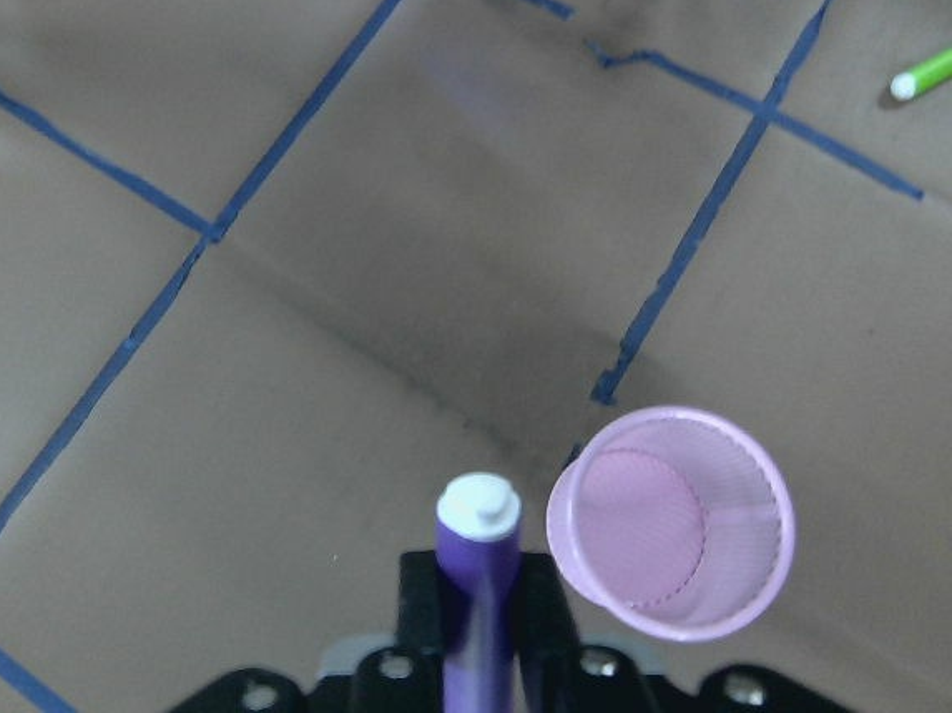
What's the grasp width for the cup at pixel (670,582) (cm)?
9.2 centimeters
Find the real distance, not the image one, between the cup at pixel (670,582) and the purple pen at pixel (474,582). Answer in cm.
27.7 centimeters
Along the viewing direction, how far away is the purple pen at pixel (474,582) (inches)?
5.7 inches
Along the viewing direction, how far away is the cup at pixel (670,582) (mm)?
383 millimeters
